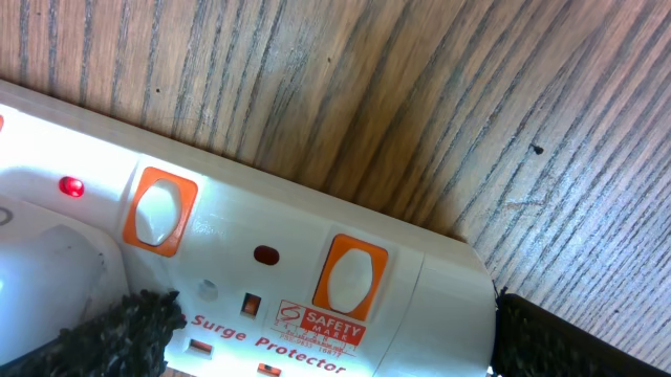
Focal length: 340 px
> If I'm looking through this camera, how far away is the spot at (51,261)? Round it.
approximately 3 in
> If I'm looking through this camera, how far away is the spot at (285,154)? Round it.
approximately 4 in
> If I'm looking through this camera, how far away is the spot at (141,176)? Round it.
approximately 4 in
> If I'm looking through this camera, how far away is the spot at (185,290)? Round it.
approximately 4 in
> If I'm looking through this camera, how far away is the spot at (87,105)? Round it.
approximately 4 in
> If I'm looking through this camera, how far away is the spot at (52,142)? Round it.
approximately 4 in
